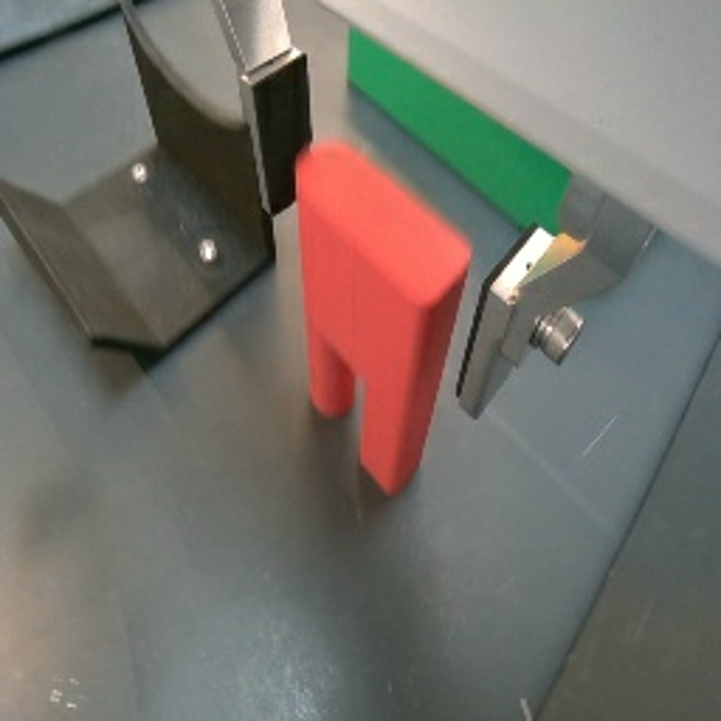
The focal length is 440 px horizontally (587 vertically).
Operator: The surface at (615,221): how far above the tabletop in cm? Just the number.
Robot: 13
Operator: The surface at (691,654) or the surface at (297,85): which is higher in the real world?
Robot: surface at (297,85)
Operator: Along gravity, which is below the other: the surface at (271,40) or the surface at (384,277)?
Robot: surface at (384,277)
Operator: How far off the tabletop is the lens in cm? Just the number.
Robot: 19
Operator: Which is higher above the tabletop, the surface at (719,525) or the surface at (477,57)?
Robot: surface at (477,57)
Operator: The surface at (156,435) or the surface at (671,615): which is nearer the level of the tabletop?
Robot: surface at (156,435)
